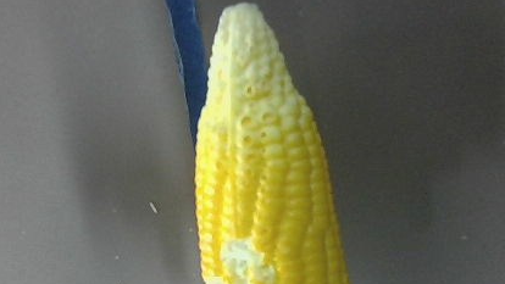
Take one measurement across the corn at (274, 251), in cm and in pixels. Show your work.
Real span ≈ 4.5 cm
Edges: (201, 260), (340, 244)
Span in the image = √((340 − 201)² + (260 − 244)²) = 140 px
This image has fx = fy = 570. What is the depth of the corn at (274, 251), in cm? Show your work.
Depth = focal length × real span / span in the image = 570 × 4.5 / 140 = 18.3 cm
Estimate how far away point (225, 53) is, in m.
0.169
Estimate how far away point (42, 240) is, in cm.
21.4
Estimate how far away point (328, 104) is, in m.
0.204
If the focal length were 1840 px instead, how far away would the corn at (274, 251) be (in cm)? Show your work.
Depth = focal length × real span / span in the image = 1840 × 4.5 / 140 = 59.1 cm
